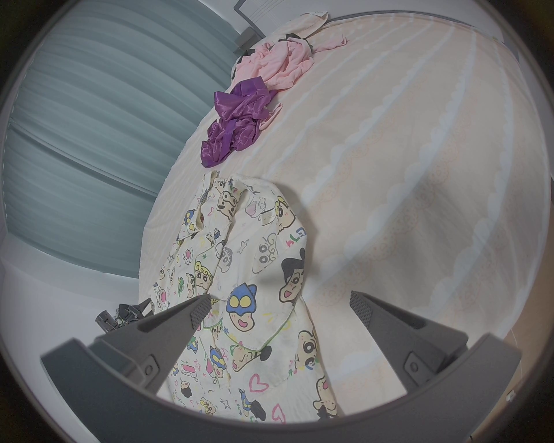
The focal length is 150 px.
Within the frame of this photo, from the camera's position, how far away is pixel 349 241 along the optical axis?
0.405 ft

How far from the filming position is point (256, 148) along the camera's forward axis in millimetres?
261

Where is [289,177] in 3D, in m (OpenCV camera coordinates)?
(0.017, -0.058, 0.190)

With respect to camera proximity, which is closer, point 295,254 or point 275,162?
point 295,254

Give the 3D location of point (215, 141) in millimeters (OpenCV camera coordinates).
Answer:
(-137, -184, 299)

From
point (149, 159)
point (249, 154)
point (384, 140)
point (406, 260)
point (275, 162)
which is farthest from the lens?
point (149, 159)

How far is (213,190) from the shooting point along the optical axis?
29.2cm

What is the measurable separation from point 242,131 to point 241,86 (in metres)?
0.127

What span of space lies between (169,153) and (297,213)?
155.5 cm

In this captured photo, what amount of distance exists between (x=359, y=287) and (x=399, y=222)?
0.063 metres

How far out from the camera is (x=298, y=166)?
0.186 m

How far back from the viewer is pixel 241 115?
266 millimetres

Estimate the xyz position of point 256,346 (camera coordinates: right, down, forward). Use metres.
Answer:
(-0.021, 0.131, 0.129)

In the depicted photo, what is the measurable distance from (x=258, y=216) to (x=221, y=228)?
0.076 m

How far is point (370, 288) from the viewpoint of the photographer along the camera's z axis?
10.1cm

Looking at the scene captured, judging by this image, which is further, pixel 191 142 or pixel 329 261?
pixel 191 142

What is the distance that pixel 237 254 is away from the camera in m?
0.196

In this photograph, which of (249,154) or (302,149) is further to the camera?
(249,154)

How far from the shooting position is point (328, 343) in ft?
0.338

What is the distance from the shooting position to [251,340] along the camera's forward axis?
0.130m

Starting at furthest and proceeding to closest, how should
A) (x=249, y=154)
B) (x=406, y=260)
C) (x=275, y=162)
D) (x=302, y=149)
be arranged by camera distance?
(x=249, y=154) > (x=275, y=162) > (x=302, y=149) > (x=406, y=260)

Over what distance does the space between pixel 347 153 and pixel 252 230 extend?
148 millimetres

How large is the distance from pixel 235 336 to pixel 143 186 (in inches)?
68.13
